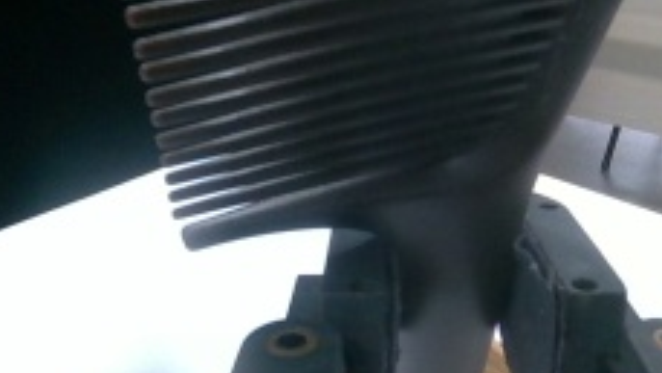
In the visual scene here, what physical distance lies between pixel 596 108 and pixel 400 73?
160.5cm

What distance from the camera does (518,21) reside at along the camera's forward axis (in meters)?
0.07

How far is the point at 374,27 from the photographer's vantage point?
0.216 feet

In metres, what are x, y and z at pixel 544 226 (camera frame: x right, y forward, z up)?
(0.031, 0.089, -0.006)

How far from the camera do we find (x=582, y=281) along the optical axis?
74mm

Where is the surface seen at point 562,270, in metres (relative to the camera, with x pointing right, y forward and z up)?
(0.029, 0.076, -0.010)

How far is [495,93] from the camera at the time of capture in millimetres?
71

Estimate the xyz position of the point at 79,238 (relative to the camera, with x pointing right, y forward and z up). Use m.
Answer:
(-0.171, 0.446, -0.036)

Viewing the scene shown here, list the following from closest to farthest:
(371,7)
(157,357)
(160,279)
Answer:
(371,7) → (157,357) → (160,279)

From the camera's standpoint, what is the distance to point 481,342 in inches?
3.85

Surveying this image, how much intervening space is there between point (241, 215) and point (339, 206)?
0.040 ft

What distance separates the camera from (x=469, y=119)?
7.3 centimetres

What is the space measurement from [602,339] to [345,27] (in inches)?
1.87

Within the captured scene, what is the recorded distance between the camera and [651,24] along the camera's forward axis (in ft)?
4.38

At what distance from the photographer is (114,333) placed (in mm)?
342

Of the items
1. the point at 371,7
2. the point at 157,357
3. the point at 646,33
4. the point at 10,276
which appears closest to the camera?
the point at 371,7

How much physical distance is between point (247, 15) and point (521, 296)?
0.05 meters

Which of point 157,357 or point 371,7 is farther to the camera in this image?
point 157,357

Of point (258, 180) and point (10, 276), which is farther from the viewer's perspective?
point (10, 276)

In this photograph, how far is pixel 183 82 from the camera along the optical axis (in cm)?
6.9

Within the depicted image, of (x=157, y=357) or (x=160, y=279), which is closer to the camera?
(x=157, y=357)

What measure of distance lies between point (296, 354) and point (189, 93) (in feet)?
0.10
